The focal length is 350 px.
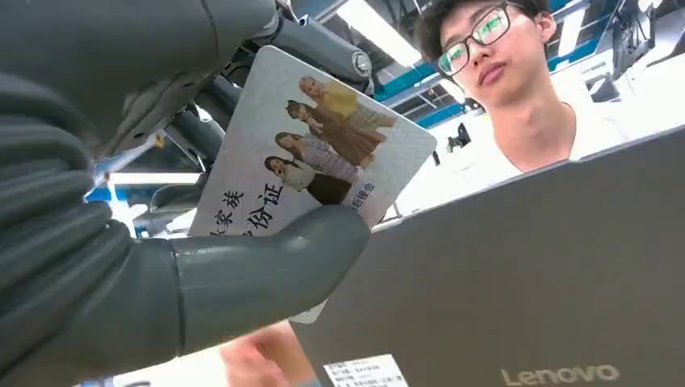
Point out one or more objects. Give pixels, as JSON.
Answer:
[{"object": "white printed photo card", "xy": [316, 153]}]

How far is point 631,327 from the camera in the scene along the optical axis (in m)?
0.194

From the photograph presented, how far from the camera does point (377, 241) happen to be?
0.245 metres
